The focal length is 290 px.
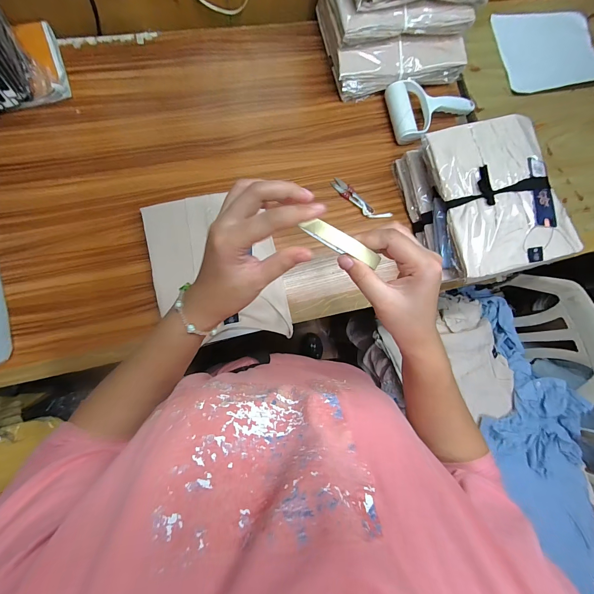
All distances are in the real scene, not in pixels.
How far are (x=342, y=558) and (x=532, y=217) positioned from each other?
0.549 m

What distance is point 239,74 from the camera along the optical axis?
59.1 cm

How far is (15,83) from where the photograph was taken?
1.616ft

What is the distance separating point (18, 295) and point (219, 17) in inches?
25.43

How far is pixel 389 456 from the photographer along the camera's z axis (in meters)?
0.228

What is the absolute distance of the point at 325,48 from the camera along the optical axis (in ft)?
1.993

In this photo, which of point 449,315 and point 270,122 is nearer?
point 270,122

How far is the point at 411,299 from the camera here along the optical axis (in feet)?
0.791

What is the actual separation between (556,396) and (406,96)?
870mm

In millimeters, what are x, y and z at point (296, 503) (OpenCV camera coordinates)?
(0, 123, 175)

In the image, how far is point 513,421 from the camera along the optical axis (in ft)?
2.686

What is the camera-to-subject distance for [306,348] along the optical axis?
1.413 m

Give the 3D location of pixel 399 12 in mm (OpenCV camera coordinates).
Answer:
(180, -498, 513)

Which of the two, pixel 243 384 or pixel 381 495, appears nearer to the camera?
pixel 381 495

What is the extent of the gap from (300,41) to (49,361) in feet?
2.541

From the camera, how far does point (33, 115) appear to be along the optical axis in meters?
0.524

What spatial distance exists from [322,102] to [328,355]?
110.2cm

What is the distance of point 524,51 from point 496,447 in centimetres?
98.1

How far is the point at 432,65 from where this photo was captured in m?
0.578

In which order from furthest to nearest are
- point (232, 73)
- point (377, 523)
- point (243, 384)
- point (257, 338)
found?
1. point (257, 338)
2. point (232, 73)
3. point (243, 384)
4. point (377, 523)

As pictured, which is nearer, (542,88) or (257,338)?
(542,88)

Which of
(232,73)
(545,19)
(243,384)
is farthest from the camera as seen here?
(545,19)

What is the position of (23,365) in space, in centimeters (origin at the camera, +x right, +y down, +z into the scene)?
(-45.0, 11.3, 48.2)
